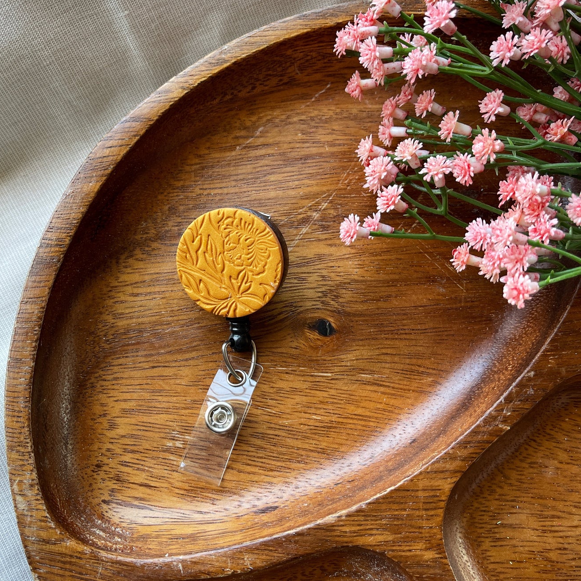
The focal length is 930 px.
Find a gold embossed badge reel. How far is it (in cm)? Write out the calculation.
Location: (230, 291)
Endpoints: (215, 481), (238, 209)
Size in the image = √((238 - 215)² + (481 - 209)²) = 273 px
True size ≈ 8.5 cm
Distance from the camera = focal length × true size / size in the image = 930 × 8.5 / 273 = 29.0 cm
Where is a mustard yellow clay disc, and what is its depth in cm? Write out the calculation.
Location: (230, 262)
Endpoints: (201, 215), (258, 309)
Size in the image = √((258 - 201)² + (309 - 215)²) = 110 px
True size ≈ 3.4 cm
Distance from the camera = focal length × true size / size in the image = 930 × 3.4 / 110 = 28.7 cm
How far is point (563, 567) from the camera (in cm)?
29.8
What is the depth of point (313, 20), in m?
0.300
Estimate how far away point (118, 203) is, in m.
0.309
